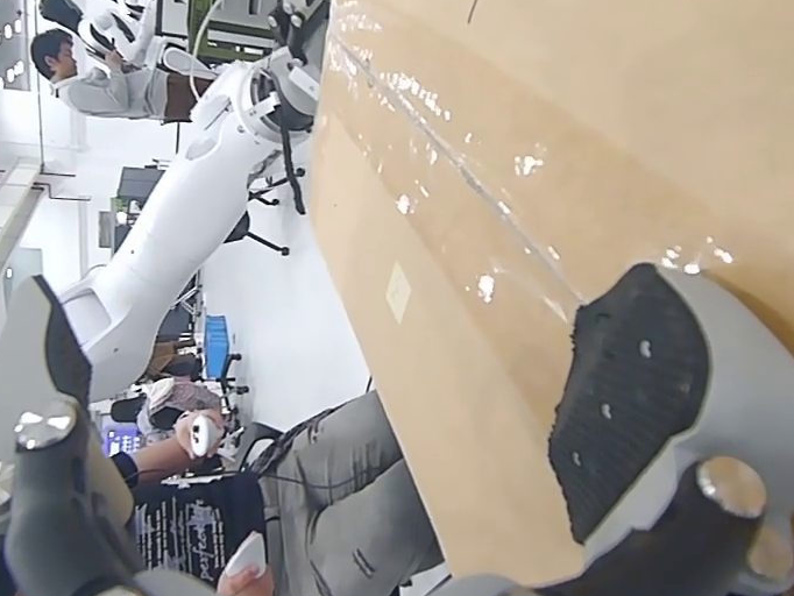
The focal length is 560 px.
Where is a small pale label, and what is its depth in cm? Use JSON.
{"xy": [398, 291], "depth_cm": 22.3}
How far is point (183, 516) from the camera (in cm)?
104.7
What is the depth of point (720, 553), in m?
0.066
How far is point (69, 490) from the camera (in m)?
0.075
